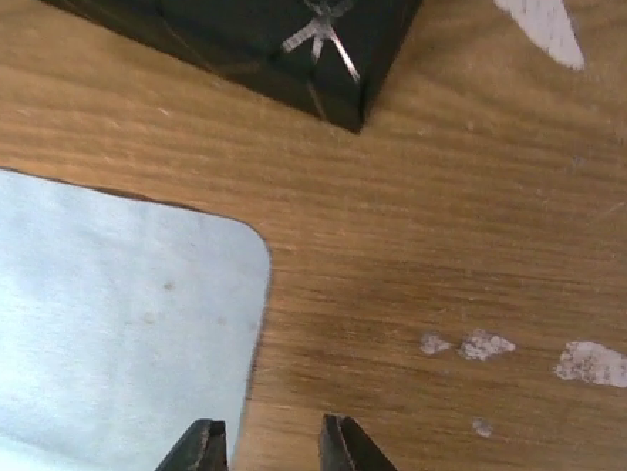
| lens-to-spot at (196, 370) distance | 5 inches |
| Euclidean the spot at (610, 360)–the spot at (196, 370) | 3 inches |
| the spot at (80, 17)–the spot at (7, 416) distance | 4 inches |
